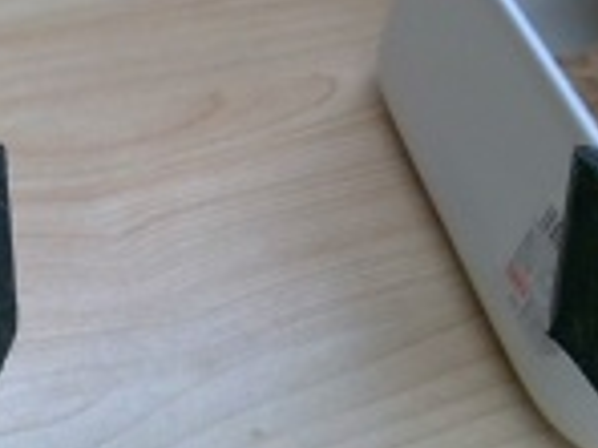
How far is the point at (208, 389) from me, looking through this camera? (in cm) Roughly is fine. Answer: 23 cm
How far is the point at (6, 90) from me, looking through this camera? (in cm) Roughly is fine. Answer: 28 cm
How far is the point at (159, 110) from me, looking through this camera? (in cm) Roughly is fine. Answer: 29 cm
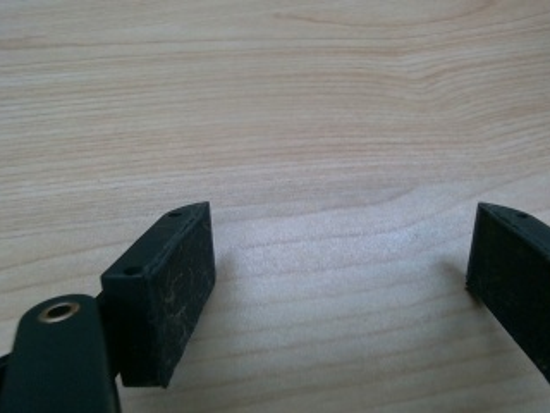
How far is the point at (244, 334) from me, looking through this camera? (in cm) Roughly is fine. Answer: 10 cm
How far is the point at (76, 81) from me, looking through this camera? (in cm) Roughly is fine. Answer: 15 cm
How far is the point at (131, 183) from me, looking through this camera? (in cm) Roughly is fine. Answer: 12 cm
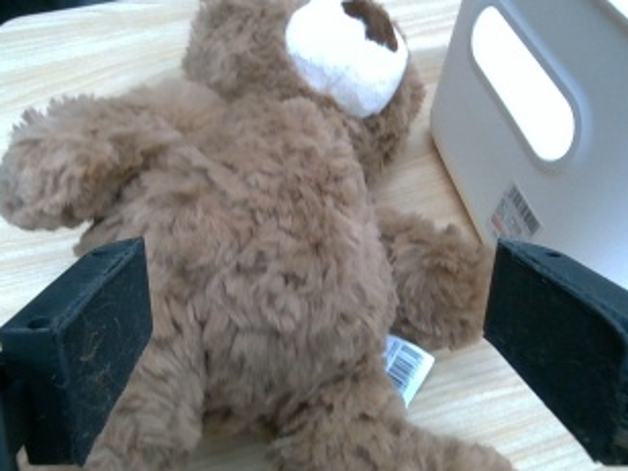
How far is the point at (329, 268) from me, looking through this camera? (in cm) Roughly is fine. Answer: 15 cm
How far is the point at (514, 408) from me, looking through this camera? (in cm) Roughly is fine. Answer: 22 cm
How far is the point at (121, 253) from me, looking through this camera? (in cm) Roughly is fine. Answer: 8 cm
